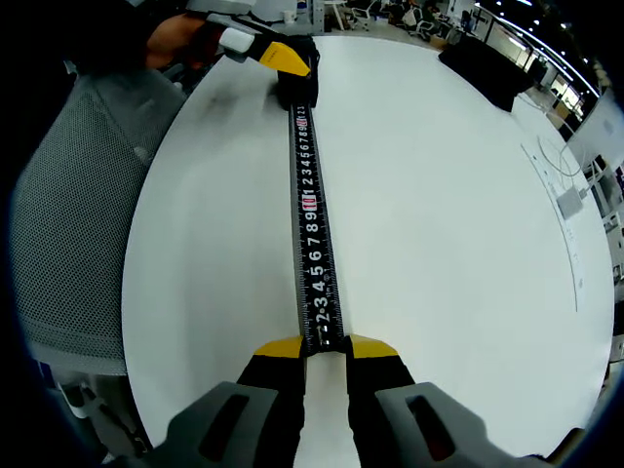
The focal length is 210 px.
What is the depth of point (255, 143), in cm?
18.5
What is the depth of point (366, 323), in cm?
12.6
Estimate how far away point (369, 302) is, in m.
0.131
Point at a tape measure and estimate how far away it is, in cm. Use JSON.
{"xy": [315, 267], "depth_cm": 12.8}
